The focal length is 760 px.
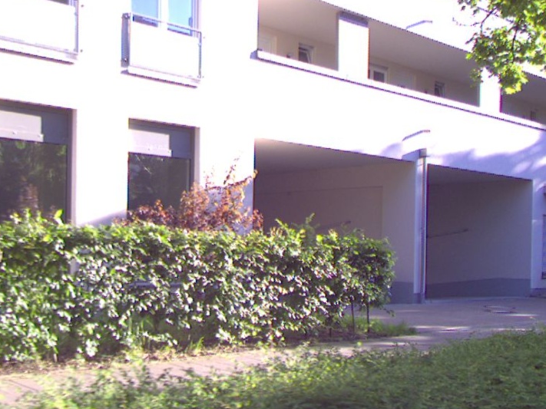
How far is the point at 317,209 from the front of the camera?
75.2 ft

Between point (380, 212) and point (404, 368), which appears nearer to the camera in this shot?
point (404, 368)

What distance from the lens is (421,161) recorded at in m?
20.6

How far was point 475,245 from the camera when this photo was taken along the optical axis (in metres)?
26.5

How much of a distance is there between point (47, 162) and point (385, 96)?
28.5ft

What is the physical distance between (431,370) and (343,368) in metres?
0.71

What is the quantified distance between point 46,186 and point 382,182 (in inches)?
381

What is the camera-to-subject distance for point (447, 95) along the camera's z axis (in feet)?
85.0

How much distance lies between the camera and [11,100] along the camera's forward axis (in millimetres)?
12252

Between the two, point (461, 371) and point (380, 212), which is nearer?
point (461, 371)

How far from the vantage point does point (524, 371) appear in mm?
6454

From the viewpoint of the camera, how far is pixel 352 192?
22.1 metres

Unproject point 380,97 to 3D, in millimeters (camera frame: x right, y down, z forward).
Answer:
(2570, -2512, 19342)

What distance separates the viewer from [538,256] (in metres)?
25.2

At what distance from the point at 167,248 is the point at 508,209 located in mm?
18715

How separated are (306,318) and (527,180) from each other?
1602cm

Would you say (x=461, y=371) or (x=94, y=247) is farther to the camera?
(x=94, y=247)

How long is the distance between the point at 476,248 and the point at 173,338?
18.1 m

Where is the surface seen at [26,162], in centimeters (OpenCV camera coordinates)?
(-520, -87, 1564)

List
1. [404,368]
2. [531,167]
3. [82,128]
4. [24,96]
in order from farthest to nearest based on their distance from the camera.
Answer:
1. [531,167]
2. [82,128]
3. [24,96]
4. [404,368]

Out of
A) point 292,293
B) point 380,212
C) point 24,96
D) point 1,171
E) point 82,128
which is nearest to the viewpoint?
point 292,293

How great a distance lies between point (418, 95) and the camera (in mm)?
20540

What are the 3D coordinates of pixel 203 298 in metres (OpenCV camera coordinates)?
(-0.92, 1.18, 9.90)
